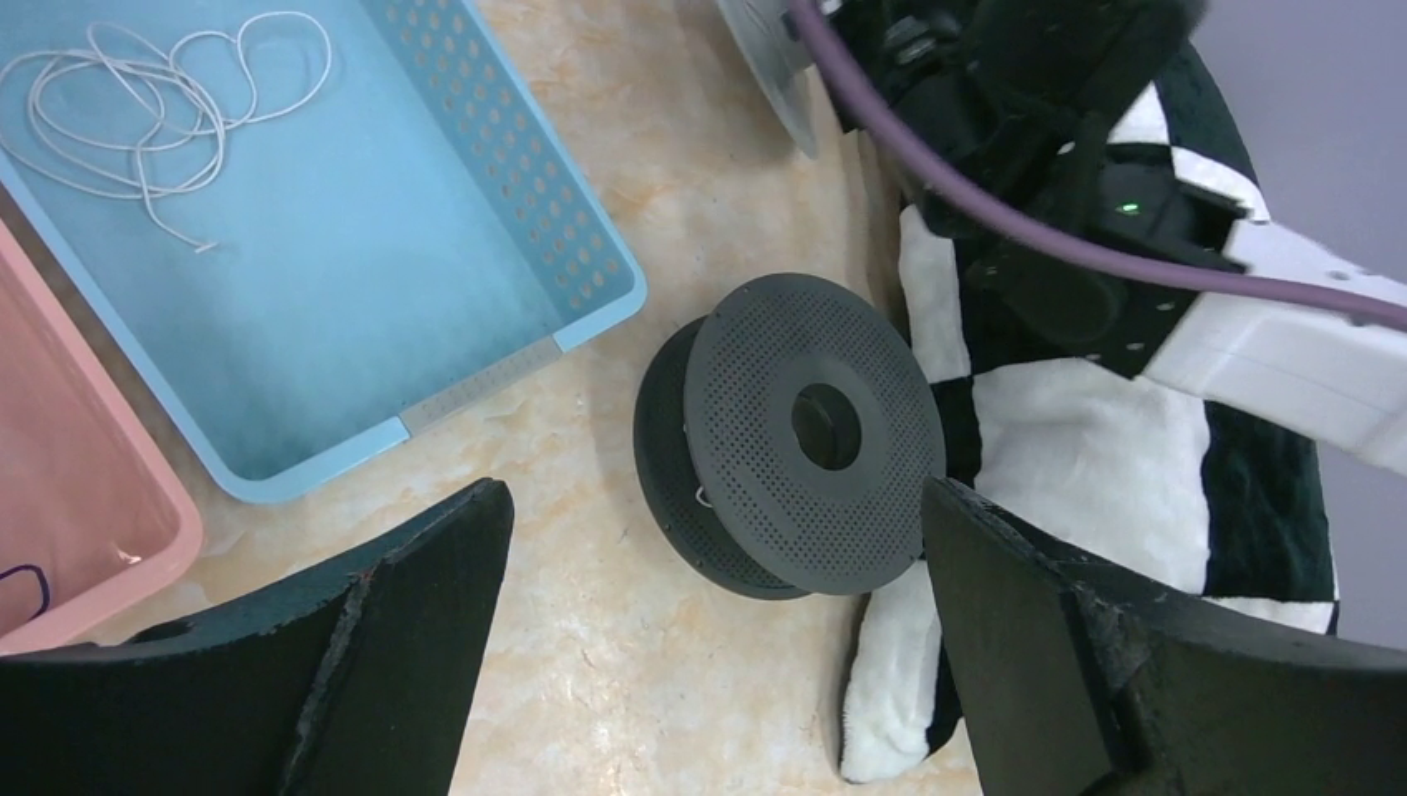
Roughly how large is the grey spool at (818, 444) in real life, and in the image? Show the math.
Real size ~ 19.5 cm
Edge pixels: (743, 286), (885, 582)
Size in pixels = sqrt((885 - 743)**2 + (582 - 286)**2) = 328 px
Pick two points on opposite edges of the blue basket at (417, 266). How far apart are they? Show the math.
Real size ~ 21.5 cm
Edge pixels: (90, 300), (496, 46)
Size in pixels = sqrt((496 - 90)**2 + (300 - 46)**2) = 479 px
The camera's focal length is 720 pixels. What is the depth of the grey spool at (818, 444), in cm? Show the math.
Distance from the camera = focal length * real size / size in pixels = 720 * 19.5 / 328 = 42.8 cm
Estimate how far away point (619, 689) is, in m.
0.39
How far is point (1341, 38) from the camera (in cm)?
64.2
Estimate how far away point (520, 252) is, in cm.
42.9
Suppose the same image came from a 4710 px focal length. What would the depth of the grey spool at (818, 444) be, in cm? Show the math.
Distance from the camera = focal length * real size / size in pixels = 4710 * 19.5 / 328 = 280.0 cm
